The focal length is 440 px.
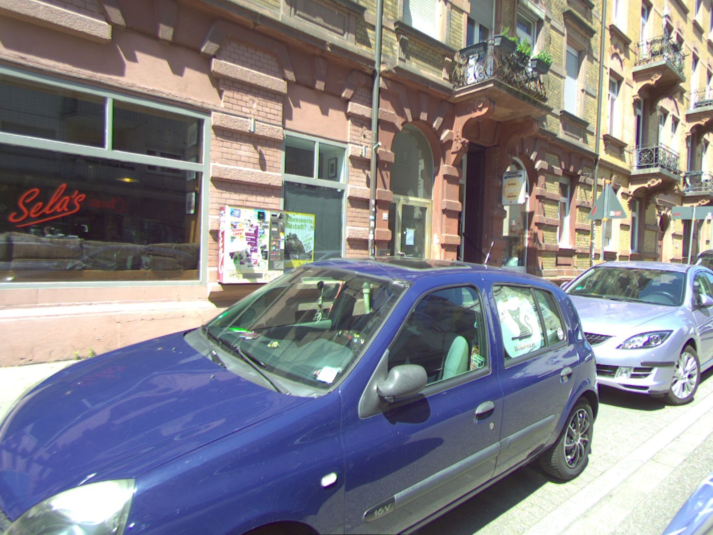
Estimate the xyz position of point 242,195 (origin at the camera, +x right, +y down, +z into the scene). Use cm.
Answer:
(-165, -100, 640)

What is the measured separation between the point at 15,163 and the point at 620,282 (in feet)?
41.8

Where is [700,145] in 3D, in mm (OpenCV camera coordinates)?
(16395, -5603, 20845)

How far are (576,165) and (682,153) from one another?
10.1m

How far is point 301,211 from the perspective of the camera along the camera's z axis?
7077 millimetres

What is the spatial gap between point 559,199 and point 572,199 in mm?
415

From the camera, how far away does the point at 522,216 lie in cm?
1168

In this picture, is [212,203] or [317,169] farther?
[317,169]

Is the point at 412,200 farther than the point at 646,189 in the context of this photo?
No

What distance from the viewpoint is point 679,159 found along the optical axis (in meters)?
19.0

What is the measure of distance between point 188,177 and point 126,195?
18.0ft

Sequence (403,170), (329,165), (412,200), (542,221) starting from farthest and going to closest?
(542,221) → (403,170) → (412,200) → (329,165)

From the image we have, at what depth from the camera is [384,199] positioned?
8389 mm

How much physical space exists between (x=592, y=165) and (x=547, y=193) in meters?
2.97

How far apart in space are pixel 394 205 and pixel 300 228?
12.1 feet

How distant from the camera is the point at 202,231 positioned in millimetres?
6044

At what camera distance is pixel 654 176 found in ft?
49.0

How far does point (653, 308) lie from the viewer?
190 inches

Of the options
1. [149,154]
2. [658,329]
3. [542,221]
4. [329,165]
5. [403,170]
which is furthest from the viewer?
[542,221]

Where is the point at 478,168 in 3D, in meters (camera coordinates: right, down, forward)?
(2.85, -2.23, 10.25)

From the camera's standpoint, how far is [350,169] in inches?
301

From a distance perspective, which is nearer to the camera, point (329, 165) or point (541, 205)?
point (329, 165)

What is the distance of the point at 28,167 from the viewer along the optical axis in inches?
415
